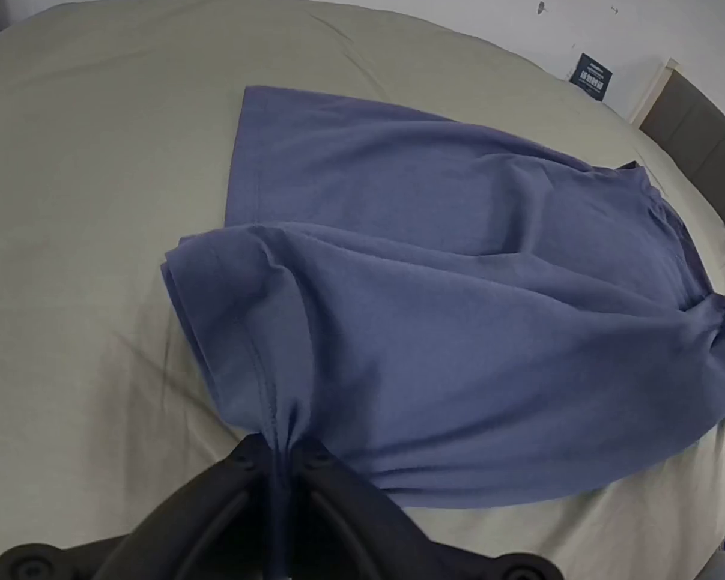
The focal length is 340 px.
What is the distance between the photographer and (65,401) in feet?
0.343

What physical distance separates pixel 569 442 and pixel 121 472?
0.759ft

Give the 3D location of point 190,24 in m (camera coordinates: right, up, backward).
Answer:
(-0.228, 0.404, -0.360)

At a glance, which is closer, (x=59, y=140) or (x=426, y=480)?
(x=426, y=480)

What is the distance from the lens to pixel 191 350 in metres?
0.129

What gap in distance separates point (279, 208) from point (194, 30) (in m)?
0.391

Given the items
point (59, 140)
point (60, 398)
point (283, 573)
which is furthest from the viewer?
point (59, 140)

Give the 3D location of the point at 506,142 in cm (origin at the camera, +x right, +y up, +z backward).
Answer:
(15.1, 14.5, -31.0)

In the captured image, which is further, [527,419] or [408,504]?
[527,419]

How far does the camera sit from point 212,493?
68mm

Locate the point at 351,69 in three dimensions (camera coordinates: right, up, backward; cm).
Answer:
(-0.1, 25.2, -34.1)

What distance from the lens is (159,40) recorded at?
30.9cm

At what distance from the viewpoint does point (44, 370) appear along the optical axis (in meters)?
0.107

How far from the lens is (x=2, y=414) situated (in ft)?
0.287

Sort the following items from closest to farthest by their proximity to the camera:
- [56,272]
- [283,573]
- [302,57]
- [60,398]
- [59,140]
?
[283,573] → [60,398] → [56,272] → [59,140] → [302,57]

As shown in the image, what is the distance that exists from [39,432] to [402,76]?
0.469 m

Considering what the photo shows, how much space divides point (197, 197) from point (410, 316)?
0.140 meters

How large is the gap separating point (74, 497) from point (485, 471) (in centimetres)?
18.8

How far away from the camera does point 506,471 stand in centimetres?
15.1

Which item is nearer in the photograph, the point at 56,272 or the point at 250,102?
the point at 56,272

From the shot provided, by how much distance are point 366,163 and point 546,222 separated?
0.158 meters

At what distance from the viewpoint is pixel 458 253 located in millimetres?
210

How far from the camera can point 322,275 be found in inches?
5.78
